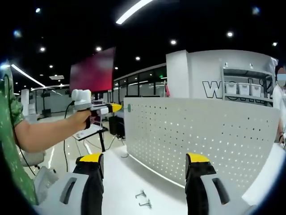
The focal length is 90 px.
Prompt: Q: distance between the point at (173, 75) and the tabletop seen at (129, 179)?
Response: 277 cm

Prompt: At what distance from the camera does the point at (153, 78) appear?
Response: 408 cm

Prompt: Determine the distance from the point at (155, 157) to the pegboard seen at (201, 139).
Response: 24 cm

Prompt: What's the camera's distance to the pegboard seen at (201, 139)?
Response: 24 cm

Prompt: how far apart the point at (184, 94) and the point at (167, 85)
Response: 60 cm

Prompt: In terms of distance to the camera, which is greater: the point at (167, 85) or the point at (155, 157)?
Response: the point at (167, 85)

